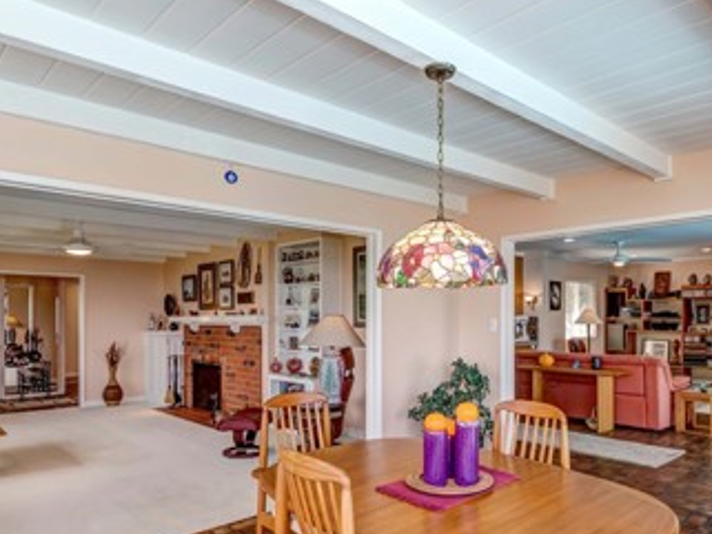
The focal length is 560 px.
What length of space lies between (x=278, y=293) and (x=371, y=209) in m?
2.73

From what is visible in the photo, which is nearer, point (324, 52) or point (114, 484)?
point (324, 52)

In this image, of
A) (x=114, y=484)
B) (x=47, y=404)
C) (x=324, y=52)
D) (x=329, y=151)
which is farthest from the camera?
(x=47, y=404)

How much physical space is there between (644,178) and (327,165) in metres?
2.24

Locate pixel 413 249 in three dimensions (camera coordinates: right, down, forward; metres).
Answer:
(0.23, -0.06, 2.08)

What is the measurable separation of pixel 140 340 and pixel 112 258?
1330 millimetres

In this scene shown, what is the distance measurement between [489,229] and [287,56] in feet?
9.42

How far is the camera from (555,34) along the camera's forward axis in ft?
7.05

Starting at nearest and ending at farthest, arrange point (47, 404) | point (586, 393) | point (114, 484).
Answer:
1. point (114, 484)
2. point (586, 393)
3. point (47, 404)

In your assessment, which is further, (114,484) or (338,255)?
(338,255)

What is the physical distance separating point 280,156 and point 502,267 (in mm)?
2123

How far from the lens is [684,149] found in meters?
3.44

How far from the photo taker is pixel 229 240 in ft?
24.0

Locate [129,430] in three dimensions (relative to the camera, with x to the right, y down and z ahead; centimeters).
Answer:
(-254, 191, 665)

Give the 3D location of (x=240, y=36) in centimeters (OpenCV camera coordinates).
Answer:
(-43, -90, 235)

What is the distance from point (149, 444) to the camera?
19.5 ft

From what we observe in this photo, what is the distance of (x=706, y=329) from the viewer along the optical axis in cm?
887

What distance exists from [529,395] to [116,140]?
5.52 metres

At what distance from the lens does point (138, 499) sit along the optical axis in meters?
4.16

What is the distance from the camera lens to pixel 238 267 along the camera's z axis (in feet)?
24.9

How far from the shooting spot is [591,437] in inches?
220

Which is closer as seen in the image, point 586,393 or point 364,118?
point 364,118

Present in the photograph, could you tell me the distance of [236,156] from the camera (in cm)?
360
